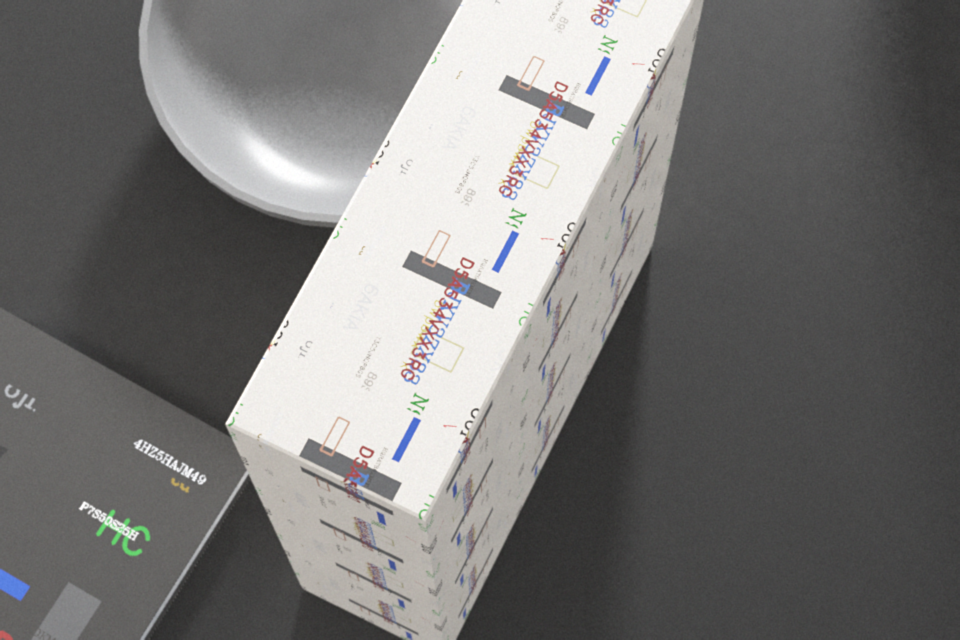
Q1. Give me the difference in range between the spot at pixel (598, 559) and the spot at pixel (556, 306), the first being farther.
A1. 0.150 m

Q2. Estimate the distance from the camera to the spot at pixel (812, 534).
A2. 0.688 m

Q3. Say which is nearer to the lens: the spot at pixel (244, 418) or the spot at pixel (151, 149).
A3. the spot at pixel (244, 418)

Q4. Compute the depth of the spot at pixel (296, 134) in camera coordinates.
A4. 0.738 m

Q5. distance from camera to the spot at pixel (194, 461)?
A5. 0.686 m

